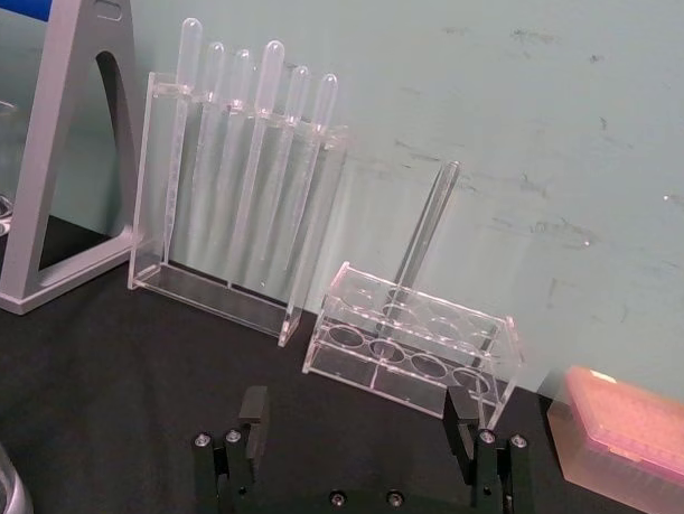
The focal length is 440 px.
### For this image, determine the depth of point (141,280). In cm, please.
40.0 cm

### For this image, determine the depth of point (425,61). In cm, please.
34.8 cm

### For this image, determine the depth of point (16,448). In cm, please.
23.3 cm

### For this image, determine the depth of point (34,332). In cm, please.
31.4 cm

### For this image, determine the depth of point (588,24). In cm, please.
31.6 cm

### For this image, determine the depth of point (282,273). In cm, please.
44.0 cm

